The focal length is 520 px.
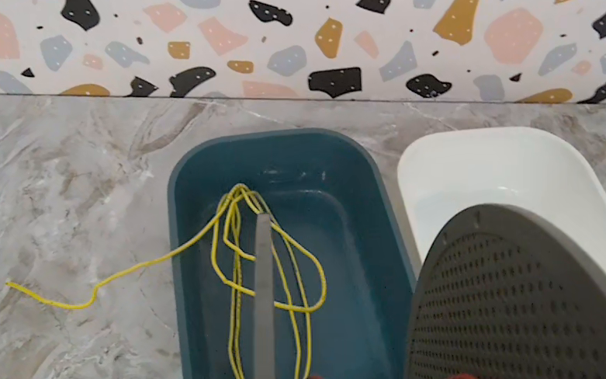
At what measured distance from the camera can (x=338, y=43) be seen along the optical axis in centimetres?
53.0

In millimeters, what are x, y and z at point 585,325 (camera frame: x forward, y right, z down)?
(100, 54, 25)

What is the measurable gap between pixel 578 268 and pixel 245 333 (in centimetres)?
31.3

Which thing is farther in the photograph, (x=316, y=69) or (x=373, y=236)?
(x=316, y=69)

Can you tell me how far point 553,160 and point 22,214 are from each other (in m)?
0.453

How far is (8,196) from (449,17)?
0.428 m

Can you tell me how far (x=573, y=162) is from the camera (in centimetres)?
44.7

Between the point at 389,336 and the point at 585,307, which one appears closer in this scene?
the point at 585,307

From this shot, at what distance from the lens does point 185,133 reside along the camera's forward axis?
50.6 cm

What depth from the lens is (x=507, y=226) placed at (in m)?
0.131

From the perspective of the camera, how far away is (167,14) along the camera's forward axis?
0.490 m

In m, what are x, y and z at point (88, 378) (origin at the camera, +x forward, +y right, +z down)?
(0.363, -0.158, 0.130)

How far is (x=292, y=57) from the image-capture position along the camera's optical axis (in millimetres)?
536

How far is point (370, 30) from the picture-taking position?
1.717ft

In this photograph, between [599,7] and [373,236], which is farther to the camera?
[599,7]

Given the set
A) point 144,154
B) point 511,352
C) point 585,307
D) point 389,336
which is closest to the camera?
point 585,307

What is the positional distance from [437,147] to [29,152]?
363 mm

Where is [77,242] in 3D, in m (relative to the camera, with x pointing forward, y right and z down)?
(0.427, -0.188, 0.043)

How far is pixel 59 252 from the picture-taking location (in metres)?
0.420

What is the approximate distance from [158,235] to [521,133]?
1.039 ft

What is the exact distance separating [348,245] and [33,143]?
0.302 metres

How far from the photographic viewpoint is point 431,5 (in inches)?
20.03

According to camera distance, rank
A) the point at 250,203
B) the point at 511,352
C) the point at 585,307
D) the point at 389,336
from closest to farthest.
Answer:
the point at 585,307
the point at 511,352
the point at 389,336
the point at 250,203
